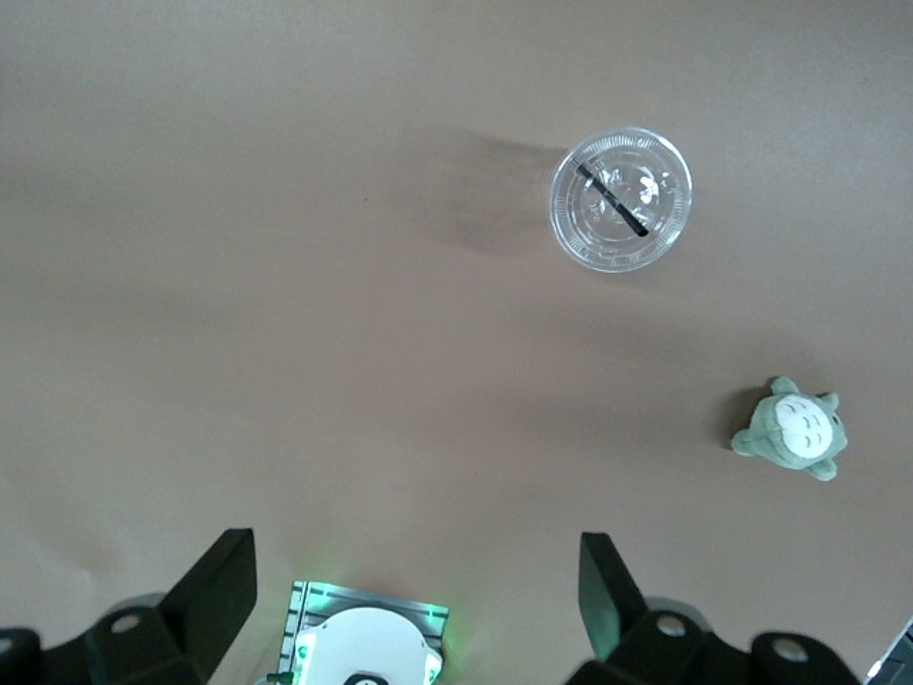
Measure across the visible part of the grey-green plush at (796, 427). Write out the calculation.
True span ≈ 10.0 cm
Opposite edges: (753, 413), (846, 443)
Apparent span = √((846 − 753)² + (443 − 413)²) = 98 px
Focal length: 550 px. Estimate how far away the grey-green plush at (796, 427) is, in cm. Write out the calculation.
Distance from the camera = focal length × true span / apparent span = 550 × 10.0 / 98 = 56.1 cm
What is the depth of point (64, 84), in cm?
47.6
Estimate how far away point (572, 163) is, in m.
0.375
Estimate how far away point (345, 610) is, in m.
0.675
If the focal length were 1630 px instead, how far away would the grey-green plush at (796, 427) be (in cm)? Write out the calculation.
Distance from the camera = focal length × true span / apparent span = 1630 × 10.0 / 98 = 166.3 cm
